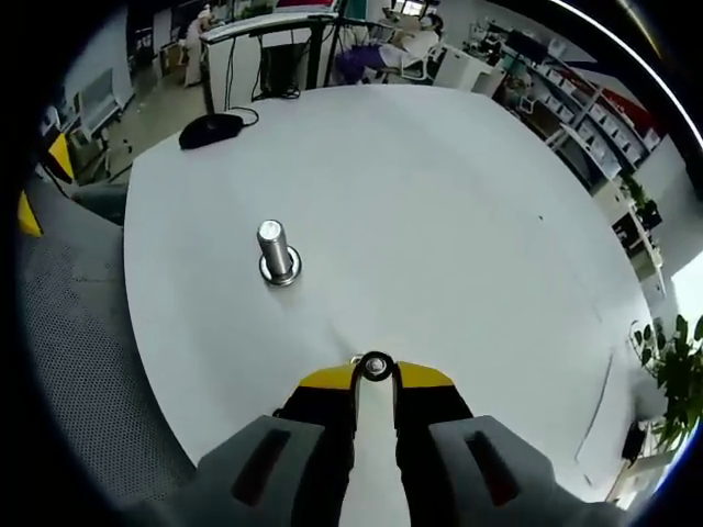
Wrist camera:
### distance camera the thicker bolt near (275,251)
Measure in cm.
About 15.1 centimetres

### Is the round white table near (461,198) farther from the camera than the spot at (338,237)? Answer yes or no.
Yes

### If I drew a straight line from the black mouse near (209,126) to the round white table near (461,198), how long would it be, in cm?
About 38.8 centimetres

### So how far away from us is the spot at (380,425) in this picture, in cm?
About 15.4 centimetres

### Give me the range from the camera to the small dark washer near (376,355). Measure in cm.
About 12.6 centimetres

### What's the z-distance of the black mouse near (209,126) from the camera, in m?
About 0.241 metres

